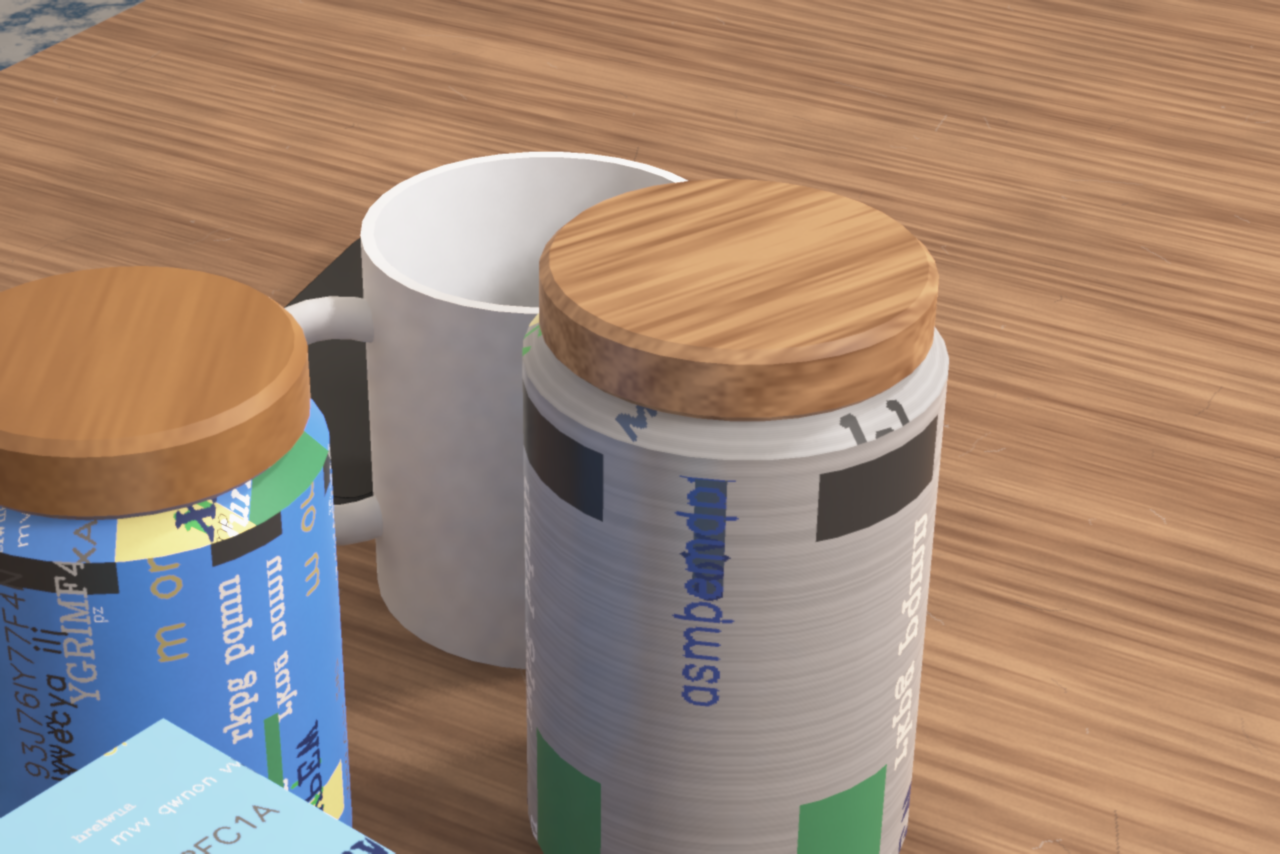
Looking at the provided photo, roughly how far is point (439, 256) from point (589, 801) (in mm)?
171

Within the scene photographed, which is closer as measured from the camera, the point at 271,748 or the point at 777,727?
the point at 271,748

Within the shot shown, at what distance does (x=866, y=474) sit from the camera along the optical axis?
45.2 cm

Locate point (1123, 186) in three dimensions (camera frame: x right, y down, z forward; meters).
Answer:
(0.165, -0.082, 0.830)

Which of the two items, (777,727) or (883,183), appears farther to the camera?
(883,183)

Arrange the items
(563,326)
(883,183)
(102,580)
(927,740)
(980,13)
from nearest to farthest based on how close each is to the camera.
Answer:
(102,580) < (563,326) < (927,740) < (883,183) < (980,13)

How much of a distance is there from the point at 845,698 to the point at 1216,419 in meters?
0.256

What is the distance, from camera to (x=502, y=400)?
1.801 ft

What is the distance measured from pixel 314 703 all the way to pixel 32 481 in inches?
2.79

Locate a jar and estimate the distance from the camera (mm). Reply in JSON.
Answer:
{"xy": [728, 522], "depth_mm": 448}

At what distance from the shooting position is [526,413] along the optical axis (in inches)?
18.68

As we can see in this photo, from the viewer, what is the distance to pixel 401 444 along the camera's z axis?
1.877ft

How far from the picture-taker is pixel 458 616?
1.916 feet

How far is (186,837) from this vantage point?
1.017 ft

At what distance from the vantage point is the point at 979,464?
0.671 metres

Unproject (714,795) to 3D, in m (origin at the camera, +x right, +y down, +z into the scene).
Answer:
(0.015, 0.073, 0.481)

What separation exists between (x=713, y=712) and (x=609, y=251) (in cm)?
9.1

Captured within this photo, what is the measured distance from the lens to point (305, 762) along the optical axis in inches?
16.99
